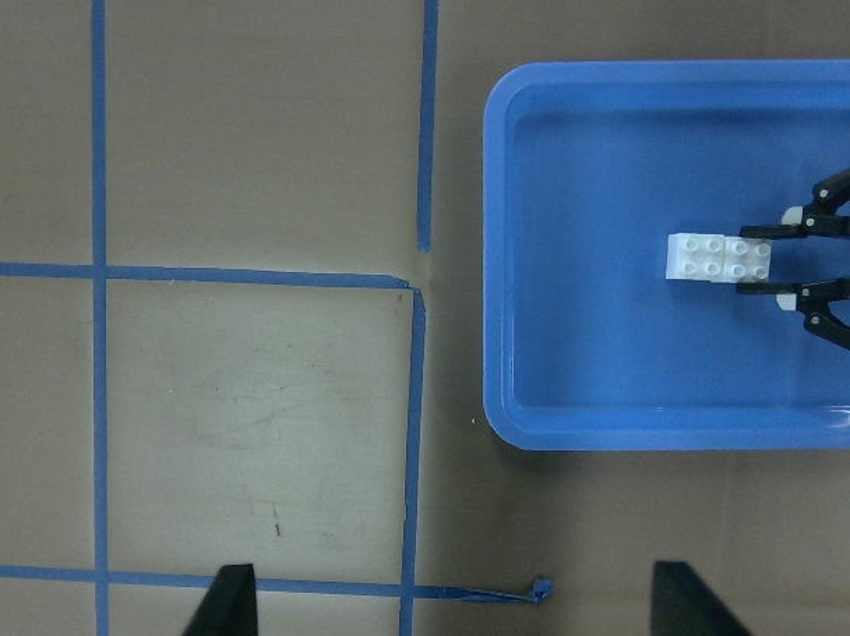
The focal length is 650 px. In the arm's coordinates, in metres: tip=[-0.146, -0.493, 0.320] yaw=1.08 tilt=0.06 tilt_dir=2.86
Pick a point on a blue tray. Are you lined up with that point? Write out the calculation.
Blue tray: pixel (613, 156)
Going straight down, the gripper lands at: (432, 388)
Offset right in the image ≈ 0.132 m
Offset up in the image ≈ 0.167 m
Image right, in the arm's axes = (cos(yaw), sin(yaw)) = (cos(1.08), sin(1.08)) = (0.471, 0.882)
Image up, in the arm's axes = (-sin(yaw), cos(yaw)) = (-0.882, 0.471)
Move = offset right × image right + offset up × image up = 0.132 × (0.471, 0.882) + 0.167 × (-0.882, 0.471) = (-0.085, 0.195) m
New position = tip + move = (-0.146, -0.493) + (-0.085, 0.195) = (-0.231, -0.298) m
Distance to move = √((-0.085)² + 0.195²) = 0.213 m
Lined up (within 0.02 m)? 0.213 ≥ 0.02, so no
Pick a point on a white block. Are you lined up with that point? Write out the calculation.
White block: pixel (718, 258)
Going straight down, the gripper lands at: (432, 388)
Offset right in the image ≈ 0.201 m
Offset up in the image ≈ 0.091 m
Image right, in the arm's axes = (cos(yaw), sin(yaw)) = (cos(1.08), sin(1.08)) = (0.471, 0.882)
Image up, in the arm's axes = (-sin(yaw), cos(yaw)) = (-0.882, 0.471)
Move = offset right × image right + offset up × image up = 0.201 × (0.471, 0.882) + 0.091 × (-0.882, 0.471) = (0.014, 0.220) m
New position = tip + move = (-0.146, -0.493) + (0.014, 0.220) = (-0.132, -0.273) m
Distance to move = √(0.014² + 0.220²) = 0.220 m
Lined up (within 0.02 m)? 0.220 ≥ 0.02, so no
